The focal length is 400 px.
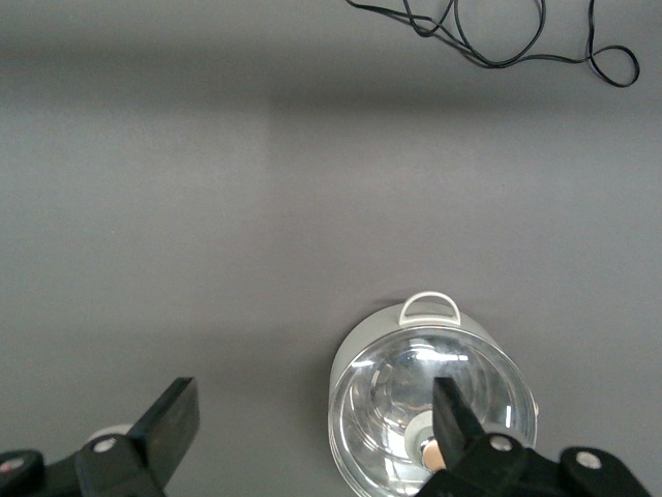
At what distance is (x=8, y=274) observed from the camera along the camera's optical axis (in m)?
0.60

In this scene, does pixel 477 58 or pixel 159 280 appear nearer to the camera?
pixel 477 58

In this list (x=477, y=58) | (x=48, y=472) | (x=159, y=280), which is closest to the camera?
(x=48, y=472)

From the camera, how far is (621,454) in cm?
58.7

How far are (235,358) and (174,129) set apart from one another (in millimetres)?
349

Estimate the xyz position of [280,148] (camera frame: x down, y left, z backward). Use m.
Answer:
(-0.146, 0.077, -0.577)

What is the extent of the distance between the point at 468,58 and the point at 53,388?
31.15 inches

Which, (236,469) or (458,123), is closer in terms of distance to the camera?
(458,123)

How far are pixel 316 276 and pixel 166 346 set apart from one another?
9.92 inches

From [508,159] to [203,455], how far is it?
634 mm

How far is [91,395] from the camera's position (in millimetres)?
613

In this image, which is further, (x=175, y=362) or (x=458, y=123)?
(x=175, y=362)

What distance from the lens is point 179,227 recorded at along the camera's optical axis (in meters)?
0.59

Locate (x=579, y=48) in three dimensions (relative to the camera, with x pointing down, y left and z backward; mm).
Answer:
(-281, -342, -552)

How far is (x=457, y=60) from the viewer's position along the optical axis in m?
0.56

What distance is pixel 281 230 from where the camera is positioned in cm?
58.5

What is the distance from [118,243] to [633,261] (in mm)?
752

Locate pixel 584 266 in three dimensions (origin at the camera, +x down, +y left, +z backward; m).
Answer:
(0.024, -0.361, -0.571)

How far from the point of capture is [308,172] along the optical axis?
0.58 meters

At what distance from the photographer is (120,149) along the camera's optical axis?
1.919 feet

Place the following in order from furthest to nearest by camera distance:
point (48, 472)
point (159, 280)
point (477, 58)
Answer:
point (159, 280) → point (477, 58) → point (48, 472)

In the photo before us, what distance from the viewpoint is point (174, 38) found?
0.57 meters

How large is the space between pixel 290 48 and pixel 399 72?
0.524ft
